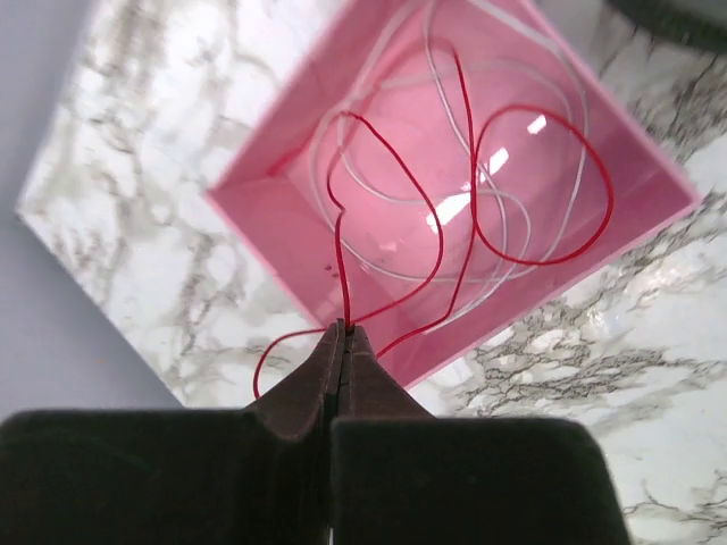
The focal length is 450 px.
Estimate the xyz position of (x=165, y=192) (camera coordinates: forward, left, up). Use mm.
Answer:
(346, 157, 67)

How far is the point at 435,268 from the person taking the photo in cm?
27.7

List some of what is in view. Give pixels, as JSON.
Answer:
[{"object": "cables", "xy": [347, 285]}]

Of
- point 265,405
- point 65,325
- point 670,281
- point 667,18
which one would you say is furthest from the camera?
point 65,325

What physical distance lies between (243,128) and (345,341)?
0.743 feet

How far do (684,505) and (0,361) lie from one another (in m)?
0.53

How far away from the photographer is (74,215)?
1.299 feet

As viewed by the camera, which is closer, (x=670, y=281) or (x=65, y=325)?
(x=670, y=281)

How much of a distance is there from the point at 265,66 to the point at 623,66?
0.20 metres

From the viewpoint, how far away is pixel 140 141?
339 millimetres

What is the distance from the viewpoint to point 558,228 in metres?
0.24

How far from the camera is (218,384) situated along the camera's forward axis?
0.40 m

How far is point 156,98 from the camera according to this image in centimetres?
32.0

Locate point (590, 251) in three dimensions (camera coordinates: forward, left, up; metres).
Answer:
(0.195, -0.098, 0.012)

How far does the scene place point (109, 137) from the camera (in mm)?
350

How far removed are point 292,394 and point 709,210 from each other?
23.2cm

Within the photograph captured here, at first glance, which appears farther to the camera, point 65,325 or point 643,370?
point 65,325

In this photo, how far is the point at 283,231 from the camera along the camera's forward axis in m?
0.26
